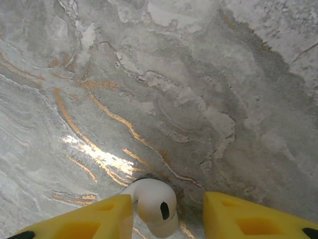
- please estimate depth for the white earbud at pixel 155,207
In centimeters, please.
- About 8.5 centimeters from the camera.
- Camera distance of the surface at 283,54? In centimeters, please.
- It's about 7.7 centimeters away.
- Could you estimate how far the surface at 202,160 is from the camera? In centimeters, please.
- It's about 9.2 centimeters away.
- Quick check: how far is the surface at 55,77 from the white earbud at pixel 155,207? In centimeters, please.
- That's roughly 6.7 centimeters.
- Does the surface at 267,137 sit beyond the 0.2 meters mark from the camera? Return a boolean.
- false
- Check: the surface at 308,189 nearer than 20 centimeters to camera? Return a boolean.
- true
